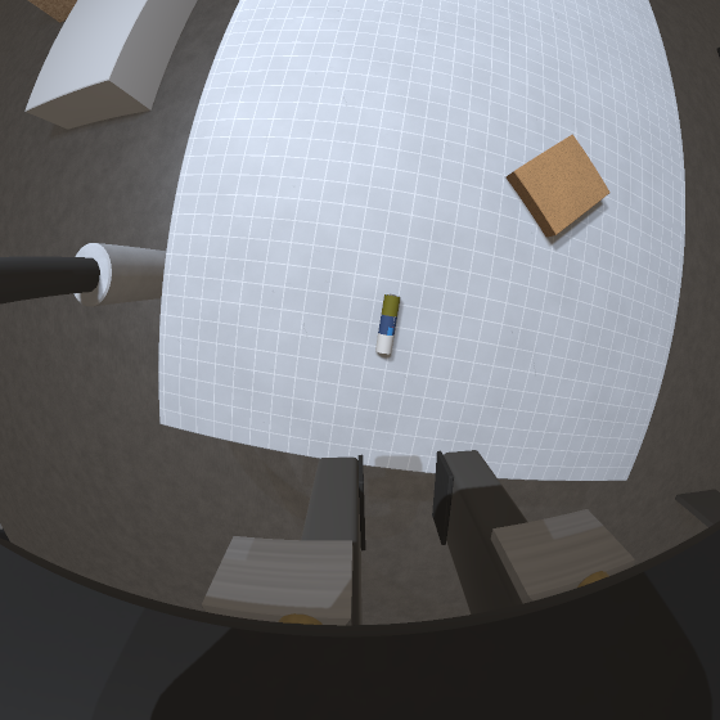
**60 centimetres — is pixel <175, 237> closer than that to the camera? Return JSON.**
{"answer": true}

**Distance from the box located at <558, 185> to the battery located at <387, 323>? (in cm) Return JSON.**
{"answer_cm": 27.0}

**Which sits in front relative to the camera, the box located at <558, 185> or pixel <585, 442>? Return JSON.**
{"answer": "box located at <558, 185>"}

**What's the camera depth reading for the battery located at <387, 323>? (in cm) Return JSON.**
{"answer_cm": 37.0}

**distance camera pixel <670, 201>
(in cm) Return JSON.**
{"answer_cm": 33.8}

**Between pixel <585, 442> and pixel <395, 381>, how far is it? (in cm) Return JSON.**
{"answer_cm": 31.0}

